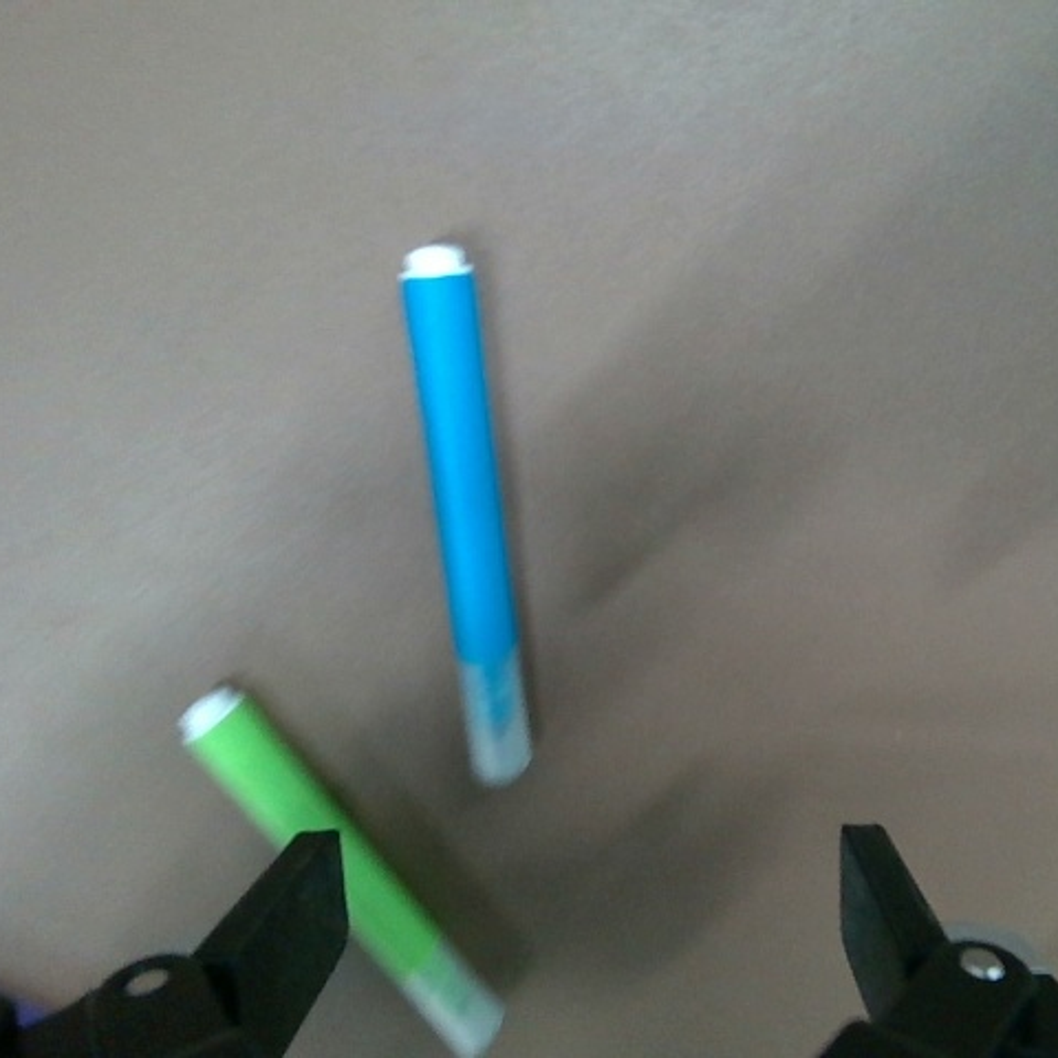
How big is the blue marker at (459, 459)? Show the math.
True size ≈ 13.9 cm
Endpoints: (433, 245), (499, 783)
Apparent size = sqrt((499 - 433)^2 + (783 - 245)^2) = 542 px
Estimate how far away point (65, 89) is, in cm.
18.1
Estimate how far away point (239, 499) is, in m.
0.210
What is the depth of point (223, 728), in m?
0.215
